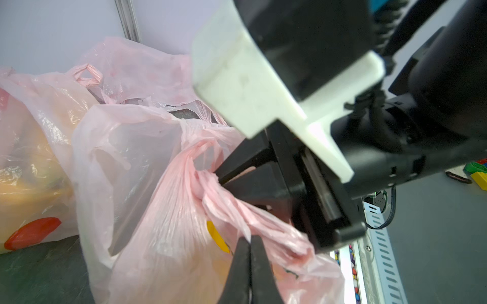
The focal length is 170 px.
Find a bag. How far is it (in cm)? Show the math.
Pixel: (46, 102)
Edges: (50, 73), (50, 240)
Size in pixels = 240 − 73 = 167 px
Physical size ≈ 21.3 cm
Depth = focal length × physical size ÷ size in pixels = 170 × 21.3 ÷ 167 = 21.7 cm
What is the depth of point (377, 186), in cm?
10.2
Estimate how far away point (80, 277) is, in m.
0.227
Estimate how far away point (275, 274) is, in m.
0.094
